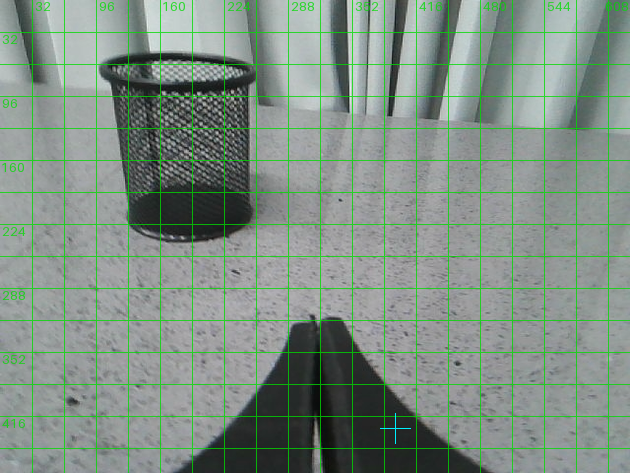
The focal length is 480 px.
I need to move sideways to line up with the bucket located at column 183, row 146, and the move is 73 mm to the left.
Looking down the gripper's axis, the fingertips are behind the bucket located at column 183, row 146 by 169 mm.
